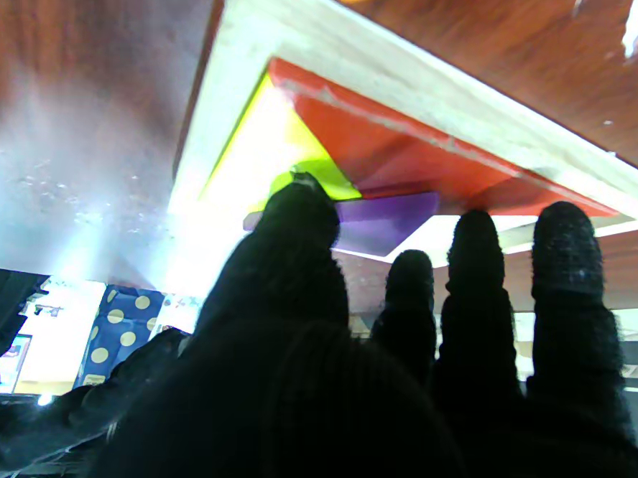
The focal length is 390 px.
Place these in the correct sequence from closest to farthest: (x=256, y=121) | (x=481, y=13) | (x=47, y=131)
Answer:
(x=481, y=13) → (x=256, y=121) → (x=47, y=131)

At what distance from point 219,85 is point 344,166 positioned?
3.9 centimetres

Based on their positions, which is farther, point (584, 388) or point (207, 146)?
point (207, 146)

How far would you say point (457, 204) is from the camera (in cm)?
13.2

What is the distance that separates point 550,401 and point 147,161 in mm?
155

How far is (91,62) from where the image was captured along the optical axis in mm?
107

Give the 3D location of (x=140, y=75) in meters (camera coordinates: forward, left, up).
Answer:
(0.108, 0.046, 0.043)

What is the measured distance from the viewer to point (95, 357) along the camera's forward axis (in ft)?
2.826

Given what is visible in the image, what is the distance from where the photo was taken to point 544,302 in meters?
0.105

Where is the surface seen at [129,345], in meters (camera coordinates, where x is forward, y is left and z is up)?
(0.884, 0.386, -0.220)

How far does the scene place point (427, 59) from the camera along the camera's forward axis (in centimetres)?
8.7

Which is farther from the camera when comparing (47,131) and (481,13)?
(47,131)

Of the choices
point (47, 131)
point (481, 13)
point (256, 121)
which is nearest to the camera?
point (481, 13)

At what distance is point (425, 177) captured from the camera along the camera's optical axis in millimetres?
114

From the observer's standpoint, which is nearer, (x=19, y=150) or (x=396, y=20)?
(x=396, y=20)

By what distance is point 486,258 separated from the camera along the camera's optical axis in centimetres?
12.8

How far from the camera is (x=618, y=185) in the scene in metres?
0.114

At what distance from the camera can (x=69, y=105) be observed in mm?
129

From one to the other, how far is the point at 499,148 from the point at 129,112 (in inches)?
4.29

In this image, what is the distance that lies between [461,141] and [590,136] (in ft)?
0.143

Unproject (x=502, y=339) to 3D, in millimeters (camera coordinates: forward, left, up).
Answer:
(116, -57, -31)
